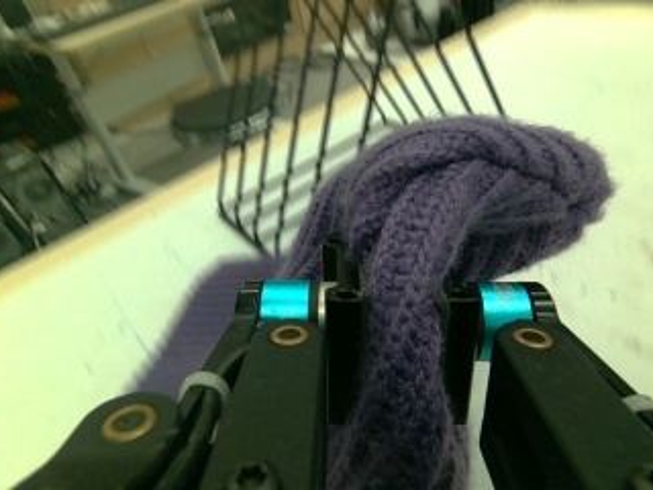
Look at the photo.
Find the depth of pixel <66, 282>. Around 0.35 m.
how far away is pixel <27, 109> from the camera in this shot The camera is 2.32 m from pixel <27, 109>.
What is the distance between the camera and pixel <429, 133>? I'd say 0.09 m.
